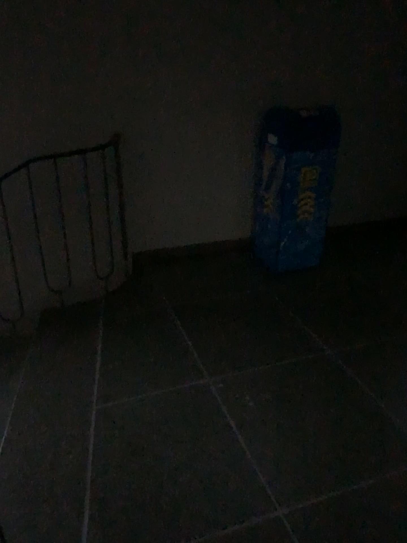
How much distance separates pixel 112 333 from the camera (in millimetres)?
2541

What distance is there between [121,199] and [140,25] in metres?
1.07

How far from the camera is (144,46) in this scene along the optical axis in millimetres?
2818

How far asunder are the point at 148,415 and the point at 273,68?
244 cm

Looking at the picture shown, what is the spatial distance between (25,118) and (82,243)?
0.87m

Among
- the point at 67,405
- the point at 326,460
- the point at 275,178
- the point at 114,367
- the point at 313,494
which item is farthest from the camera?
the point at 275,178

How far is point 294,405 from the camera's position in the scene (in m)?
2.03

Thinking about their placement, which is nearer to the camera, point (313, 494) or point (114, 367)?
point (313, 494)

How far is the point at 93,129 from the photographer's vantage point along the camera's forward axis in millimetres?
2908

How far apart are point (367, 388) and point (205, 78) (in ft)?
7.09

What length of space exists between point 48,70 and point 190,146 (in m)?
1.01

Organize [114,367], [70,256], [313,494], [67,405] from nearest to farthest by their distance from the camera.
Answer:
[313,494] < [67,405] < [114,367] < [70,256]

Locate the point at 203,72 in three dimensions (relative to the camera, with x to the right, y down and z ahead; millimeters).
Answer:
(6, -1277, 3000)

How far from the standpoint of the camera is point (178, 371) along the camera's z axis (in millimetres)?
2246

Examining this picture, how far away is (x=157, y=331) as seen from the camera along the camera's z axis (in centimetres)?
255

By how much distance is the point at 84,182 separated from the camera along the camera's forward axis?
2711 millimetres

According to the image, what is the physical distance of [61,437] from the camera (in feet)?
6.12

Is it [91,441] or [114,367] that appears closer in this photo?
[91,441]

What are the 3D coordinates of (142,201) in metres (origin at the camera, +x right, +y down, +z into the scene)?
(-0.43, -0.45, 3.22)

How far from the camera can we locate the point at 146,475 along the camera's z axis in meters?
1.70

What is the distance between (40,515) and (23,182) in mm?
2044

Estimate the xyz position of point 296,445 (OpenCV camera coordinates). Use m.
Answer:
(0.38, 0.72, 1.82)

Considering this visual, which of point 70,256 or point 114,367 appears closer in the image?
point 114,367
